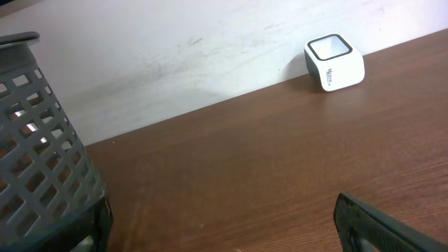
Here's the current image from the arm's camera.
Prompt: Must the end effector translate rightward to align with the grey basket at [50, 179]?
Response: no

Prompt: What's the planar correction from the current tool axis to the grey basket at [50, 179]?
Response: It's 0.200 meters left and 0.096 meters down.

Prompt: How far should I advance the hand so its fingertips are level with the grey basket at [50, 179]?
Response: It's 0.134 meters.

